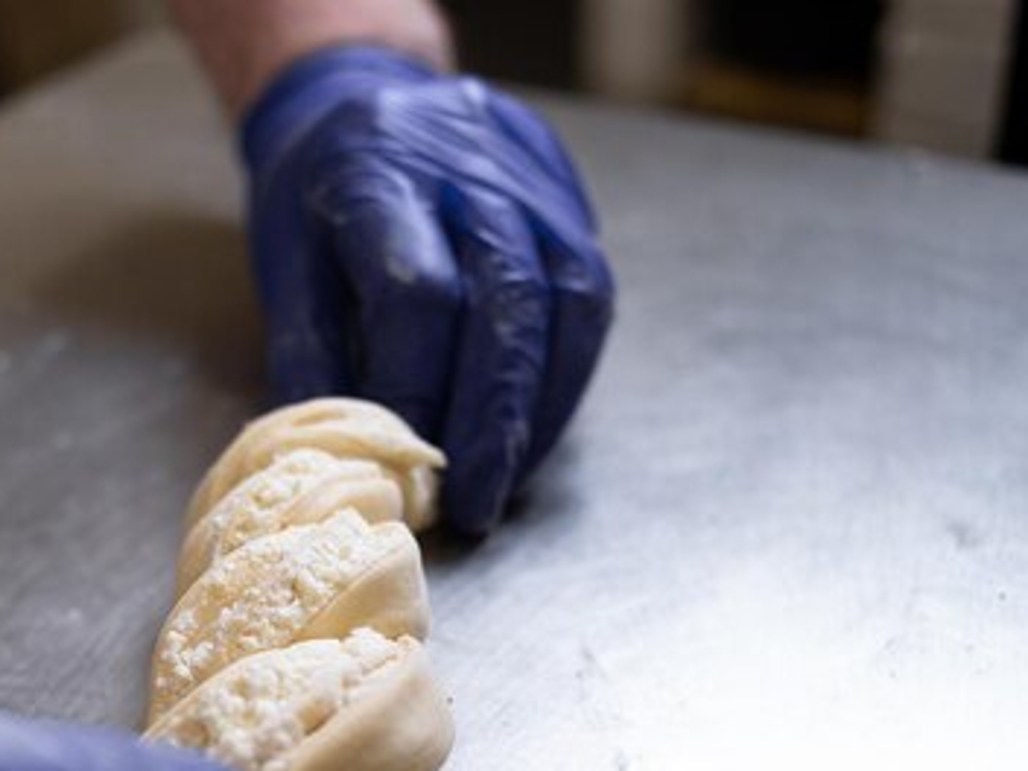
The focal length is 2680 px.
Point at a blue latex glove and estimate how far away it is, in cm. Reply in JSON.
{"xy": [424, 258], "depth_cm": 76.6}
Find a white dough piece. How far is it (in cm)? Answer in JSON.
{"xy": [316, 643], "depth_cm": 66.2}
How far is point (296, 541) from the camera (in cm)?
68.9
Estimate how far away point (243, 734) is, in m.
0.639
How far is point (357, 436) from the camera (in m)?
0.734
